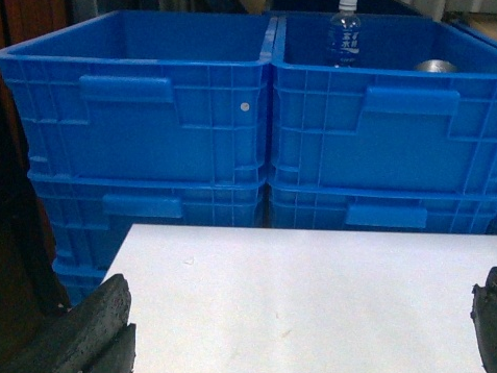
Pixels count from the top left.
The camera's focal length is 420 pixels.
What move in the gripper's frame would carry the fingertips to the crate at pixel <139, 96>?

15.2 centimeters to the left / 7.5 centimeters down / 38.8 centimeters forward

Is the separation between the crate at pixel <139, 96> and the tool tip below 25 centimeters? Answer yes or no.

no

